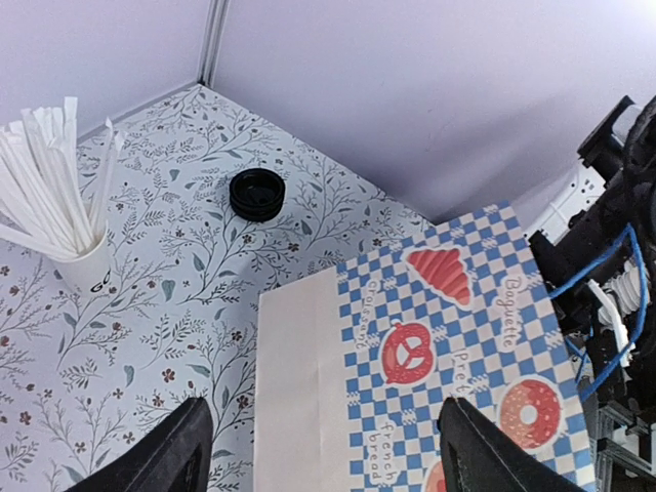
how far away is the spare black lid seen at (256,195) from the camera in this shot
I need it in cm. Estimated at 55.3cm.
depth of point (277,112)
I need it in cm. 79.5cm, roughly.
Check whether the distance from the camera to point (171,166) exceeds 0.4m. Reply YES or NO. YES
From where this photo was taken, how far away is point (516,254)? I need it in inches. Estimated at 9.5in.
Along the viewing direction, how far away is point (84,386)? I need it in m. I'd estimate 0.322m.
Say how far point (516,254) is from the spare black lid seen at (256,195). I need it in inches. Somewhere around 16.2in.
